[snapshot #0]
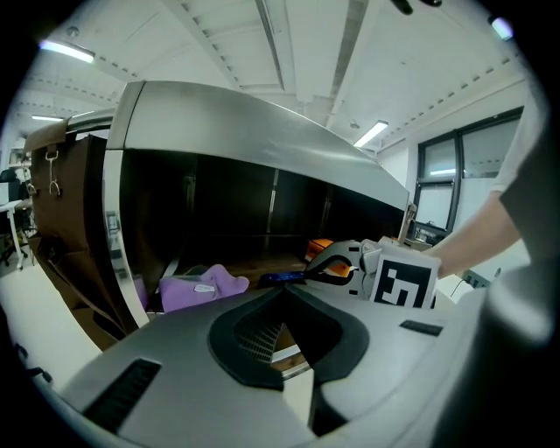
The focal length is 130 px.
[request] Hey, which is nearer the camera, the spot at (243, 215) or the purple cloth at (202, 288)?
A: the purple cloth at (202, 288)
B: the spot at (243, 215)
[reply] A
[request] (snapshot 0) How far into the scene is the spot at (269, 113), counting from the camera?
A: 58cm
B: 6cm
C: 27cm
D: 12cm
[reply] D
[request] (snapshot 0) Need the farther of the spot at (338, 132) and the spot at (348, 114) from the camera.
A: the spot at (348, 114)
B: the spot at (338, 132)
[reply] B
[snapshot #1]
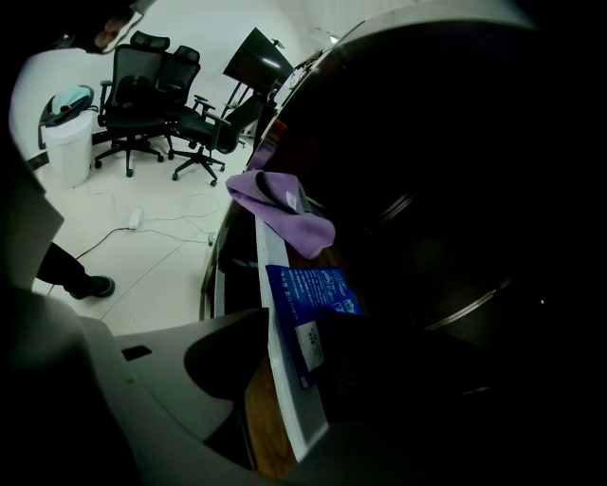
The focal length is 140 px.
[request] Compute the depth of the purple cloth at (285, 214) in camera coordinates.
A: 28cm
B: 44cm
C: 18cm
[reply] C
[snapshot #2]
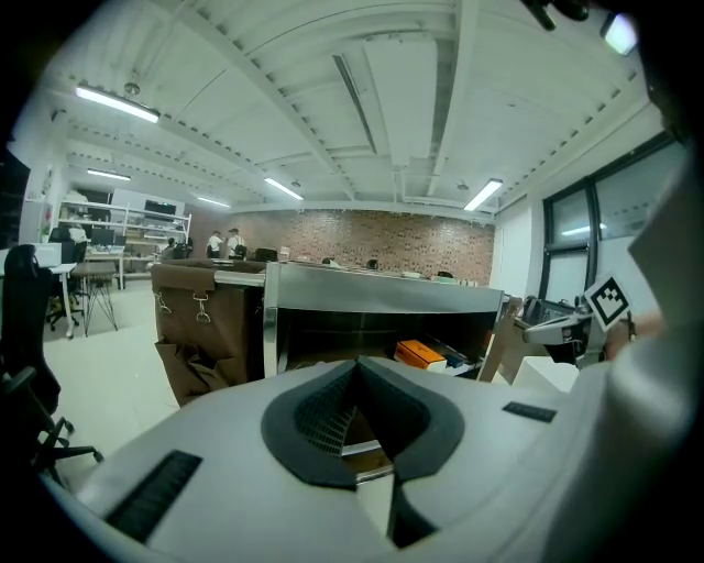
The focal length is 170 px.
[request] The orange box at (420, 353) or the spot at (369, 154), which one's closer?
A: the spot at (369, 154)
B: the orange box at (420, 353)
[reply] B
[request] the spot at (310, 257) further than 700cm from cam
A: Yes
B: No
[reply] B
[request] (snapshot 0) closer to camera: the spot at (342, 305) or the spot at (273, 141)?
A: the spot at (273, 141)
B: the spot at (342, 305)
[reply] B
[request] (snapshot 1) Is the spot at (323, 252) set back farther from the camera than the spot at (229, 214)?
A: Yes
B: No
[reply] B
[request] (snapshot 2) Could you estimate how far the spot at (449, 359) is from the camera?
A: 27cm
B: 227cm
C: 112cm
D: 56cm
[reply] D
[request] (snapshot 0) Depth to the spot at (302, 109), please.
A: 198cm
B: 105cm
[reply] A
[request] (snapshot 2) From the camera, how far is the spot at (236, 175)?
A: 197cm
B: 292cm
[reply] B
